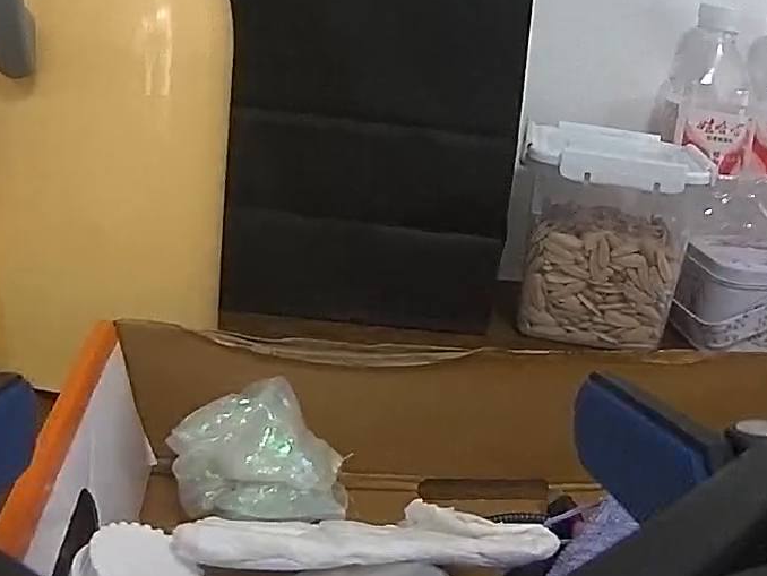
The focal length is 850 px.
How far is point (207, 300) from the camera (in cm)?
44.3
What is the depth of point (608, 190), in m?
0.491
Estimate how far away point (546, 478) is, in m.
0.349
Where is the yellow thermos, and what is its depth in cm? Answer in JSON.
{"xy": [98, 84], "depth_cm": 37.0}
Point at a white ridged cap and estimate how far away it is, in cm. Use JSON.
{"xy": [138, 562], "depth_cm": 23.0}
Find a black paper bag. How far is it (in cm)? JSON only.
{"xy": [371, 48], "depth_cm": 50.5}
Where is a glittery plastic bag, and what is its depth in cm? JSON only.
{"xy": [258, 452], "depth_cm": 27.9}
